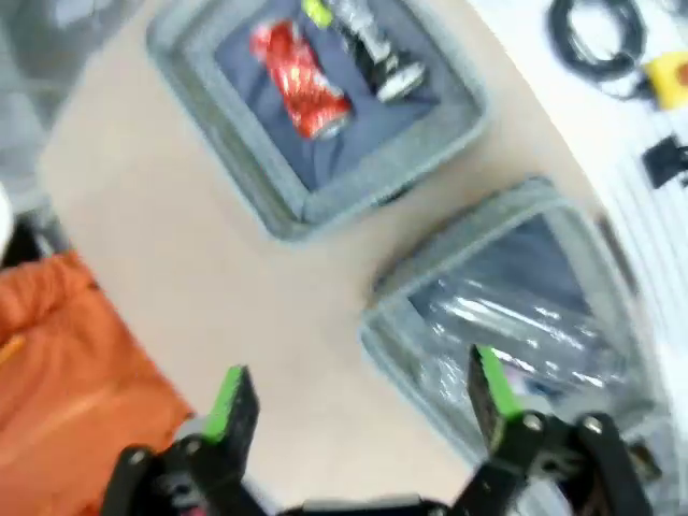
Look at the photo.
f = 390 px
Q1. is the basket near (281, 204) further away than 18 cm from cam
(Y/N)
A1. Y

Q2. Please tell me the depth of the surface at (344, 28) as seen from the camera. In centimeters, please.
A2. The depth is 30.7 cm.

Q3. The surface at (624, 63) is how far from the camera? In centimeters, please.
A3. Its depth is about 38.9 cm.

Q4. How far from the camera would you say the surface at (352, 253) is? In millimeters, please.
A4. 417 mm from the camera.

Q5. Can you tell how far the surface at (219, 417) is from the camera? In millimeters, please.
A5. Approximately 109 mm.

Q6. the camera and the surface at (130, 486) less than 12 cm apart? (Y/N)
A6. Y

